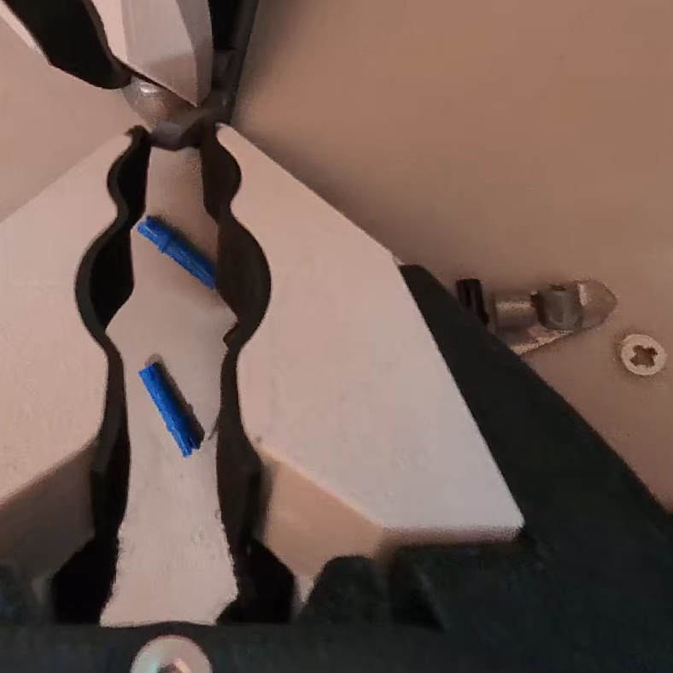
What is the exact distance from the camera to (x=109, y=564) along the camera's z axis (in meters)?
0.19

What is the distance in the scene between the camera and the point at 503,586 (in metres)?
0.07

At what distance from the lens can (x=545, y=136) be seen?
0.490ft

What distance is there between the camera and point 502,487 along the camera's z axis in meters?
0.08

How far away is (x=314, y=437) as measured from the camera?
76 mm

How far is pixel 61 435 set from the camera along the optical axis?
0.229 feet

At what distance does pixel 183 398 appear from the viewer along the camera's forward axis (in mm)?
177

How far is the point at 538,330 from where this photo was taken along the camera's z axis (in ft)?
0.52

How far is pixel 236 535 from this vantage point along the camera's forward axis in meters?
0.18
